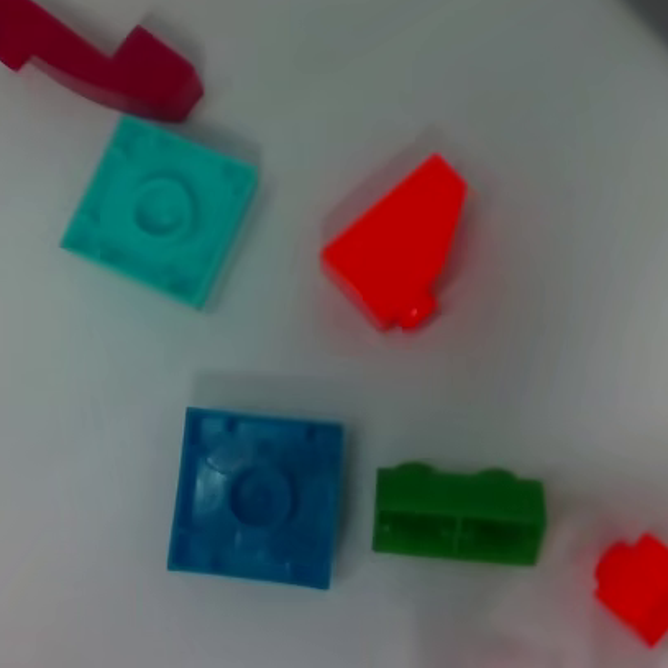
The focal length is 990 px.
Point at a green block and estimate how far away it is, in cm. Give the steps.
Position in the image: (460, 514)
Opposite edges: (375, 504), (545, 521)
Size in the image = √((545 − 375)² + (521 − 504)²) = 171 px
Physical size ≈ 3.1 cm
Distance from the camera = focal length × physical size / size in the image = 990 × 3.1 / 171 = 17.9 cm
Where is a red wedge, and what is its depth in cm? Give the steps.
Position in the image: (399, 245)
Opposite edges: (356, 304), (467, 193)
Size in the image = √((467 − 356)² + (304 − 193)²) = 157 px
Physical size ≈ 3.1 cm
Distance from the camera = focal length × physical size / size in the image = 990 × 3.1 / 157 = 19.5 cm
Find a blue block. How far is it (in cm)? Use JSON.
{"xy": [258, 498], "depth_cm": 19.4}
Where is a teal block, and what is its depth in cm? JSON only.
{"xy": [161, 209], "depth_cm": 20.7}
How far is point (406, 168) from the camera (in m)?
0.215
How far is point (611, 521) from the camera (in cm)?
19.8
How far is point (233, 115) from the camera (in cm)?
22.1
